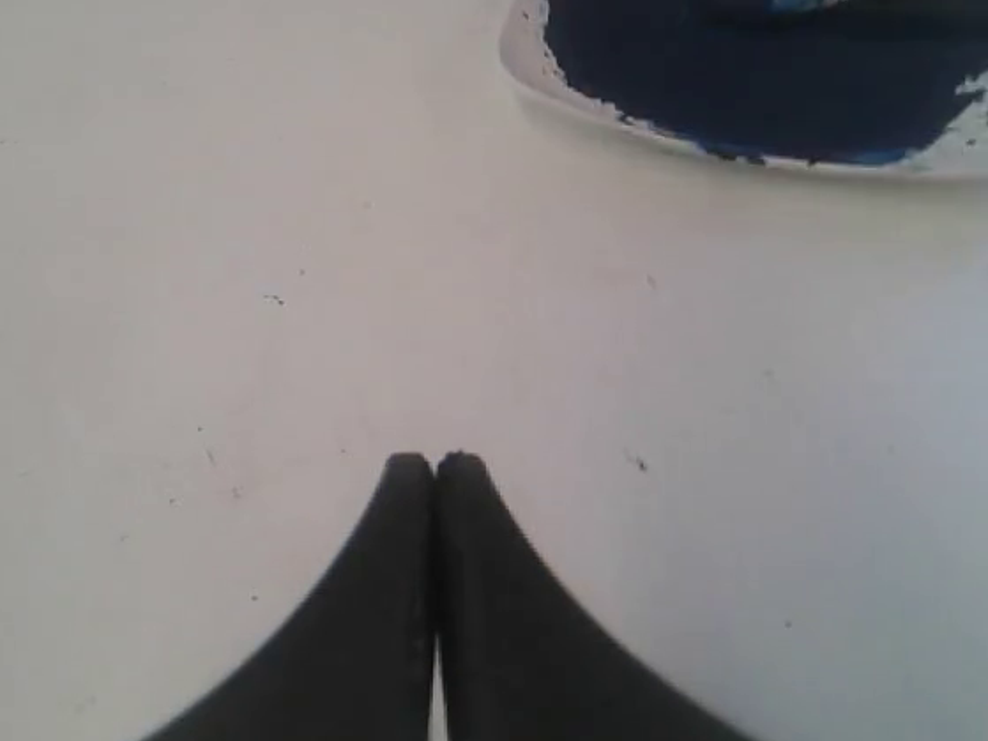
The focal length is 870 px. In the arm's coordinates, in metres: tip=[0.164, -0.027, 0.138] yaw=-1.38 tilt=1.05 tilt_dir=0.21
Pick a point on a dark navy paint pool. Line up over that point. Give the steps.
Dark navy paint pool: pixel (854, 87)
Where the gripper would land: below the picture
Gap right in the picture ≈ 0.177 m
Gap up in the picture ≈ 0.250 m
Picture right, in the arm's axes = (cos(yaw), sin(yaw)) = (cos(-1.38), sin(-1.38)) = (0.190, -0.982)
Picture up, in the arm's axes = (-sin(yaw), cos(yaw)) = (0.982, 0.190)
Move = gap right × picture right + gap up × picture up = 0.177 × (0.190, -0.982) + 0.250 × (0.982, 0.190) = (0.279, -0.126) m
Target = tip + move = (0.164, -0.027) + (0.279, -0.126) = (0.443, -0.153) m
Length of the move = √(0.279² + (-0.126)²) = 0.306 m
Lined up before moving (within 0.02 m)? 0.306 ≥ 0.02, so no
